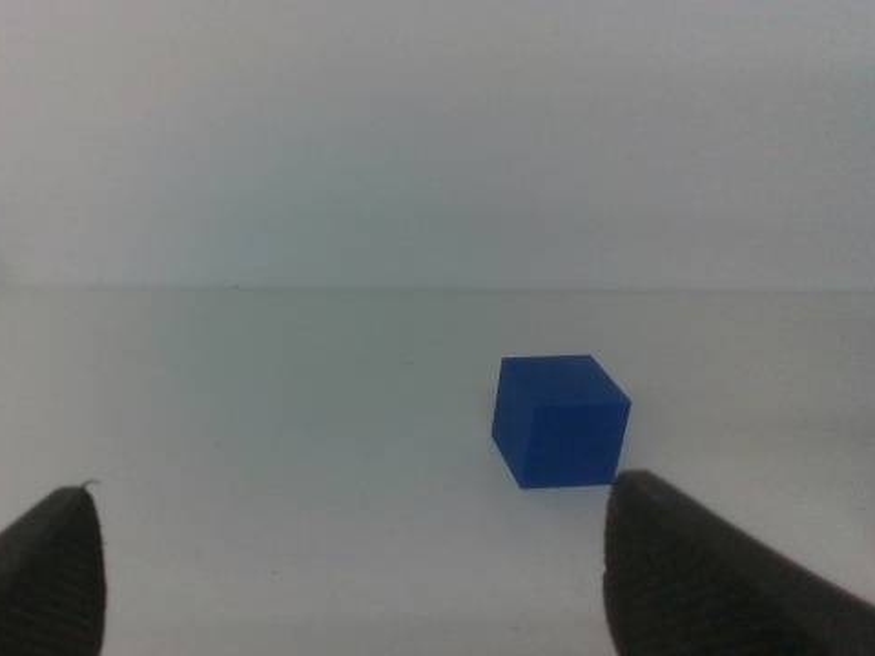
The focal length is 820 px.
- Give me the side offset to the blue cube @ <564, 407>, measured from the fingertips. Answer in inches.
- The TCP must translate sideways to align with the blue cube @ <564, 407>, by 4 inches right.
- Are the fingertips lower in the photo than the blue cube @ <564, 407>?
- Yes.
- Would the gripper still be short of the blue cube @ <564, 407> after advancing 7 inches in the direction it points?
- yes
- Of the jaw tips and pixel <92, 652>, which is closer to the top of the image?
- The jaw tips are nearer the top of the image than pixel <92, 652>.
